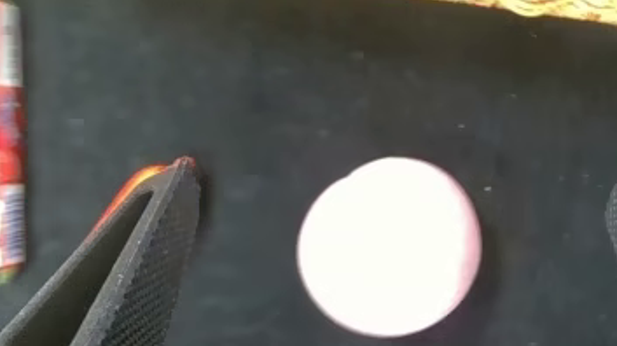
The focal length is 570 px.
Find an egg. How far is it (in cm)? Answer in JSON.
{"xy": [390, 245], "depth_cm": 21.4}
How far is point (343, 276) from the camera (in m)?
0.22
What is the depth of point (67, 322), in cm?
9.0
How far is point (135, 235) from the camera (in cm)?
10.5
